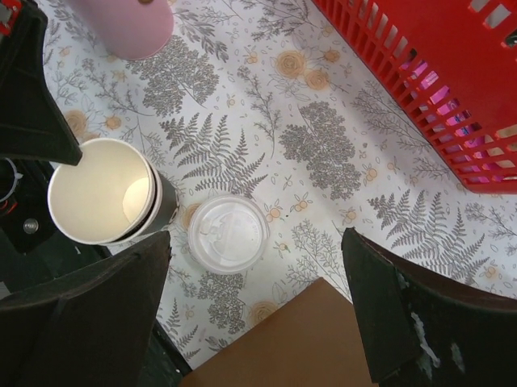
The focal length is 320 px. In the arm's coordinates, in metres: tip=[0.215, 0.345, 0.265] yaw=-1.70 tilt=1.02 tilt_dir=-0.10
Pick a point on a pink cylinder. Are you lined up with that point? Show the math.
Pink cylinder: pixel (133, 28)
Going straight down, the gripper lands at: (269, 242)
Error right in the image ≈ -0.158 m
Error up in the image ≈ 0.253 m
Image right, in the arm's axes = (cos(yaw), sin(yaw)) = (cos(-1.70), sin(-1.70)) = (-0.129, -0.992)
Image up, in the arm's axes = (-sin(yaw), cos(yaw)) = (0.992, -0.129)
Move = error right × image right + error up × image up = -0.158 × (-0.129, -0.992) + 0.253 × (0.992, -0.129) = (0.271, 0.124) m
Goal = tip + move = (0.215, 0.345) + (0.271, 0.124) = (0.486, 0.469) m
Length of the move = √(0.271² + 0.124²) = 0.298 m
Lined up (within 0.02 m)? 0.298 ≥ 0.02, so no
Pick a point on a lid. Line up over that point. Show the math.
Lid: pixel (229, 230)
Going straight down, the gripper lands at: (269, 242)
Error right in the image ≈ -0.047 m
Error up in the image ≈ 0.015 m
Image right, in the arm's axes = (cos(yaw), sin(yaw)) = (cos(-1.70), sin(-1.70)) = (-0.129, -0.992)
Image up, in the arm's axes = (-sin(yaw), cos(yaw)) = (0.992, -0.129)
Move = error right × image right + error up × image up = -0.047 × (-0.129, -0.992) + 0.015 × (0.992, -0.129) = (0.021, 0.045) m
Goal = tip + move = (0.215, 0.345) + (0.021, 0.045) = (0.236, 0.390) m
Length of the move = √(0.021² + 0.045²) = 0.050 m
Lined up before moving (within 0.02 m)? 0.050 ≥ 0.02, so no
